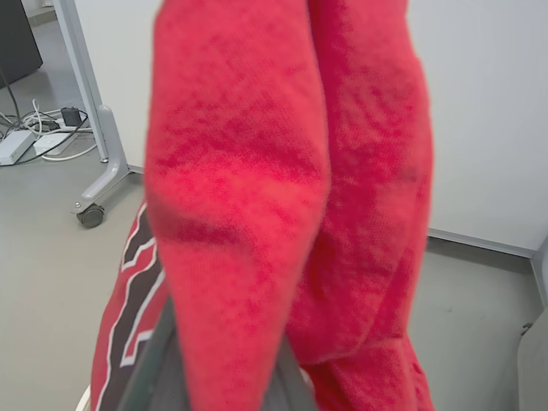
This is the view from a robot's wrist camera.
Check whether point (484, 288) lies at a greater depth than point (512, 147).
Yes
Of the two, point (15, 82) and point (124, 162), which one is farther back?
Point (15, 82)
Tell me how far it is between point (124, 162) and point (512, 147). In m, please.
About 0.824 m
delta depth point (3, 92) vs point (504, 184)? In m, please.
About 0.914 m
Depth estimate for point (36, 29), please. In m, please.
About 2.484 m
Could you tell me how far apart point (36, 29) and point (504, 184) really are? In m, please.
About 3.097 m
